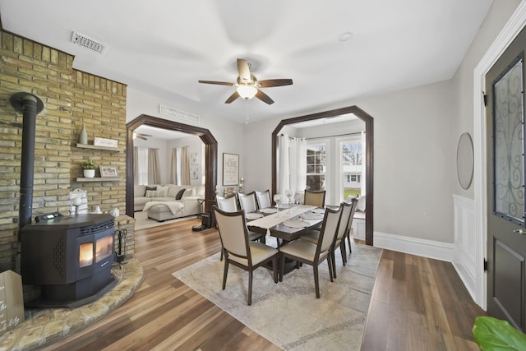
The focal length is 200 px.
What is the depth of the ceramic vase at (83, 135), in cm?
276.2
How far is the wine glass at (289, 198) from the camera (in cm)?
332.4
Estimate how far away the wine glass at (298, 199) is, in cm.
330.5
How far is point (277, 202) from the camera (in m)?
3.036
